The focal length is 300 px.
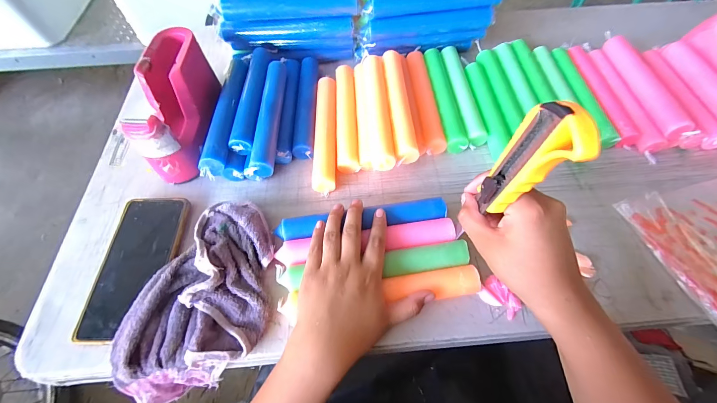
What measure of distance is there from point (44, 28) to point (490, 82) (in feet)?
6.038

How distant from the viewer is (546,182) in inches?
15.65

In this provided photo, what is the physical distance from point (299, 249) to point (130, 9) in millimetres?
1419

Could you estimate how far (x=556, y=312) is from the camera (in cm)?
22.9

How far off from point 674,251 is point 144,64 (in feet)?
2.121

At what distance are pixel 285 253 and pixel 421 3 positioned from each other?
0.405m

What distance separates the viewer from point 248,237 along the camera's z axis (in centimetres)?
32.9

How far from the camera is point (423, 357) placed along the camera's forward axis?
1.548ft

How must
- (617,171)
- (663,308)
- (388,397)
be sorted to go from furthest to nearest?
(388,397), (617,171), (663,308)

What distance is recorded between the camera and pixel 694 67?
1.436 ft

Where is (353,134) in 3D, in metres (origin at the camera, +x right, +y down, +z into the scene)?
(-0.007, -0.092, 0.419)

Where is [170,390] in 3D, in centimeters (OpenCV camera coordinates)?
(-20.0, 20.0, 32.2)

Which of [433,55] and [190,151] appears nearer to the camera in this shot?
[190,151]

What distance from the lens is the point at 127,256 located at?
34.2 cm

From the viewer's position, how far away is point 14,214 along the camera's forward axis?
121.2 centimetres

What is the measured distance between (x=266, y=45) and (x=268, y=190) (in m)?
0.251

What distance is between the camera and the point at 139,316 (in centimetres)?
29.3

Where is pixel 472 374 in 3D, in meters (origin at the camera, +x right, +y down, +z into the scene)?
(0.165, 0.250, 0.439)

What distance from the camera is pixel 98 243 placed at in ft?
1.196

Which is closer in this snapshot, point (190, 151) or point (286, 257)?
point (286, 257)

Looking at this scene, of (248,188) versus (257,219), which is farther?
(248,188)

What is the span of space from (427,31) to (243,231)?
0.424 m

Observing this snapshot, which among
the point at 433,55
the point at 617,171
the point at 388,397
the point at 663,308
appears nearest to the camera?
the point at 663,308
